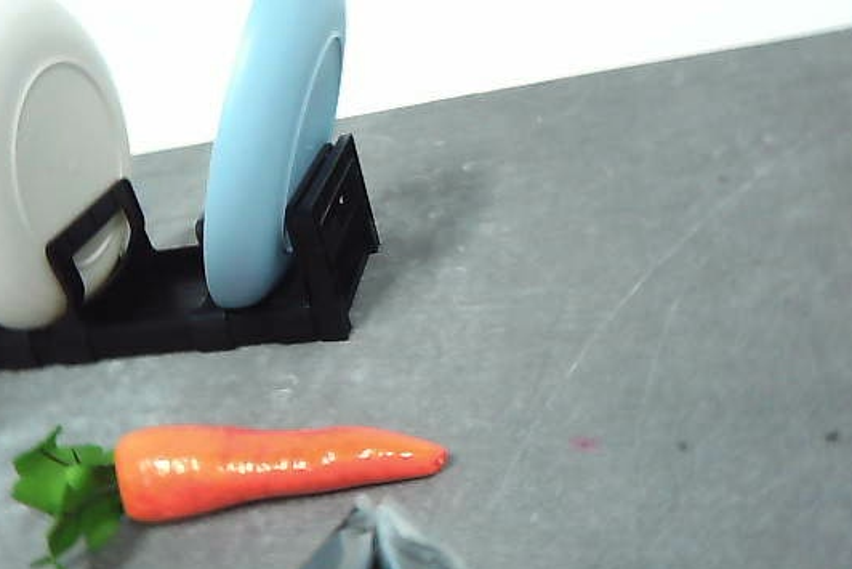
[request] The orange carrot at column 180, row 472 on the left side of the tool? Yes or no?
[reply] Yes.
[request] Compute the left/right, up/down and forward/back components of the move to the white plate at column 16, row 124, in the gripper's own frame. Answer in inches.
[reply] 7.4in to the left, then 2.4in up, then 11.3in forward.
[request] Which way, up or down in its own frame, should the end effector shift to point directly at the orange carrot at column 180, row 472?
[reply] Down.
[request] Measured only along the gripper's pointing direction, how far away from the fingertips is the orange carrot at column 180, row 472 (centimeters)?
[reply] Approx. 15.3cm.
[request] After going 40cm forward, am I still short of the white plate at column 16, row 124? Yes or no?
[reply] No.
